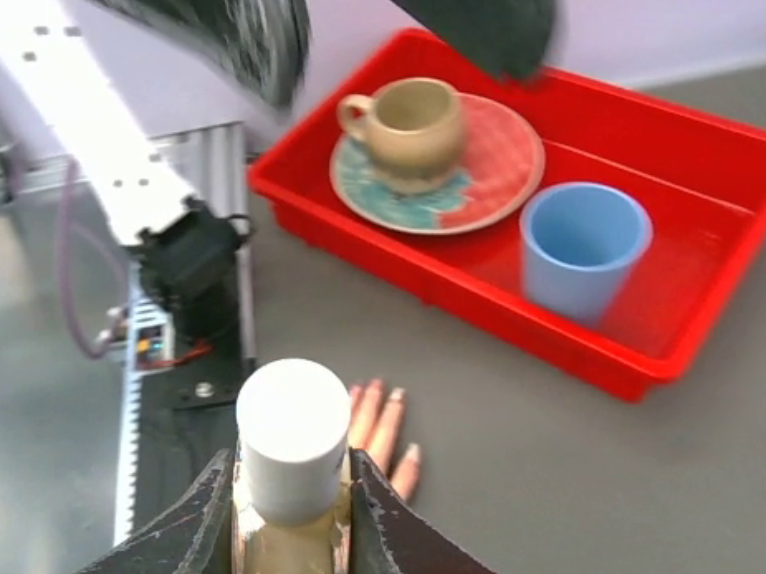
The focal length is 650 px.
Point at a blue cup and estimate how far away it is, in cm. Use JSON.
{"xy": [586, 230], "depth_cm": 52.2}
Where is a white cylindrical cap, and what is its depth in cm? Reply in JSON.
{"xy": [292, 407], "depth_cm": 8.6}
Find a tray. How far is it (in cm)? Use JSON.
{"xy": [715, 179], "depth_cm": 62.2}
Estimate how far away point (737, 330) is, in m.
0.564
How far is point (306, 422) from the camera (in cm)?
8.5
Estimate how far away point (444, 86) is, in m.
0.635
